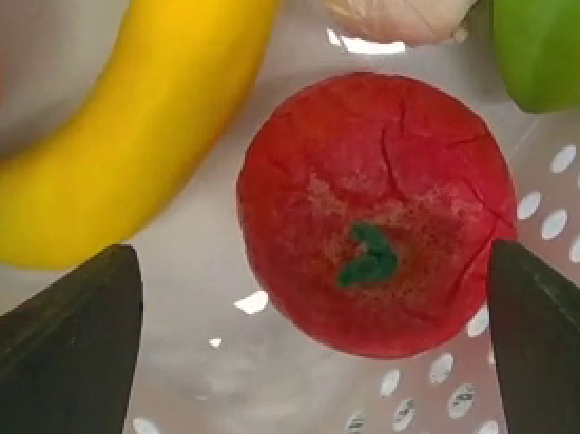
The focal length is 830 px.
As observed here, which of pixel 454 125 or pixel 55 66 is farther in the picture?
pixel 55 66

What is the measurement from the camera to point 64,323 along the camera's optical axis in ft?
0.361

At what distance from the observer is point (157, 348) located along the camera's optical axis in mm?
236

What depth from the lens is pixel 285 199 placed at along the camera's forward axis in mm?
169

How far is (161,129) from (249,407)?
0.312 ft

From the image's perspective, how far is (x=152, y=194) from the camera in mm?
193

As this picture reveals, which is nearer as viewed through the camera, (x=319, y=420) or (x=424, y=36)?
(x=424, y=36)

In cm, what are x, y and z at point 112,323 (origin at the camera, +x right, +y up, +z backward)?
(-2.7, -1.6, -13.2)

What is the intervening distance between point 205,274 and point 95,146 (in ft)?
0.185

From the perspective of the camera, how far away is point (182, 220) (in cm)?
22.5

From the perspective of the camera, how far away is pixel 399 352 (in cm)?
17.6

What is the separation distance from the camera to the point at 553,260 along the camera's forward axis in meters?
0.187

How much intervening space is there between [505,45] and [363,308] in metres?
0.073

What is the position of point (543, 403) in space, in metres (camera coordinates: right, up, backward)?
(0.033, -0.024, -0.107)

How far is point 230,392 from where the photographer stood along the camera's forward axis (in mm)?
241

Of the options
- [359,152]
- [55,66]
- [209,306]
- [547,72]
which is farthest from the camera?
[209,306]

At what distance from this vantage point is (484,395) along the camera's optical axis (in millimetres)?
183

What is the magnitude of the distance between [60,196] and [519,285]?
113 mm

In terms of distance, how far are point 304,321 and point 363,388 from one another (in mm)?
66

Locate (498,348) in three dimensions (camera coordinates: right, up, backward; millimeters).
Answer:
(35, -22, -137)

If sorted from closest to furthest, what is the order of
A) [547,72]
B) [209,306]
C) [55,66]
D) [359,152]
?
[359,152], [547,72], [55,66], [209,306]

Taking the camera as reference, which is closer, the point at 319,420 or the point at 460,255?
the point at 460,255

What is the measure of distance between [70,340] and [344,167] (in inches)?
2.74
